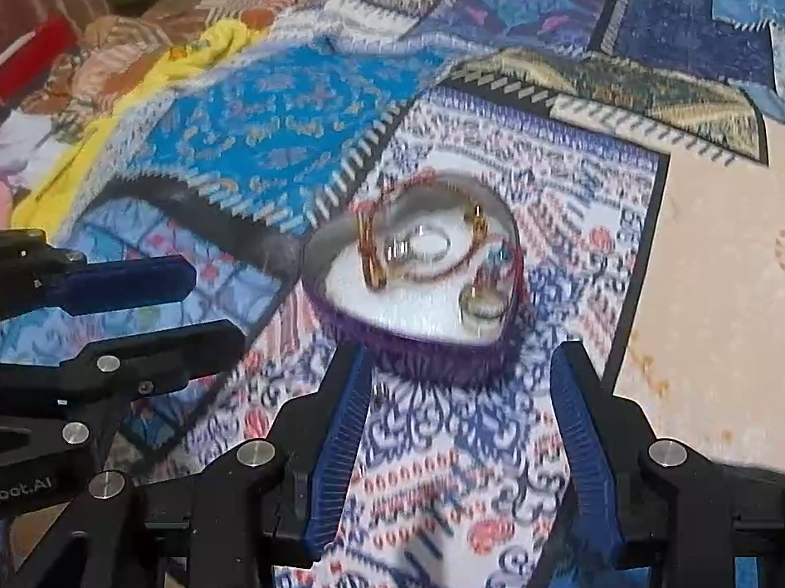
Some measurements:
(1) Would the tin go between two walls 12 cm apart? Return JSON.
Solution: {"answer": true}
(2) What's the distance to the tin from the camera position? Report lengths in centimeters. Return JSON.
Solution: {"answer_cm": 19.4}
